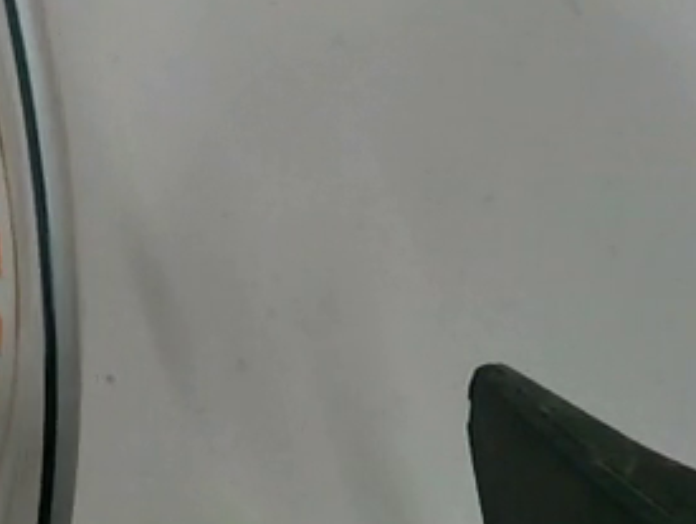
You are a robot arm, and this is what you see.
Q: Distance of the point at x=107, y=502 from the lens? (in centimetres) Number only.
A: 33.5
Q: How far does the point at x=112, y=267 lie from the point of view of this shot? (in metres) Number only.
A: 0.367
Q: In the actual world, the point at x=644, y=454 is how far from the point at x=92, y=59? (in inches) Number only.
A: 13.4
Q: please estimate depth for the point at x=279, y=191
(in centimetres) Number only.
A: 36.6
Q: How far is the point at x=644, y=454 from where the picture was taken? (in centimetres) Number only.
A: 11.0
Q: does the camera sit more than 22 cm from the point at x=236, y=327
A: yes
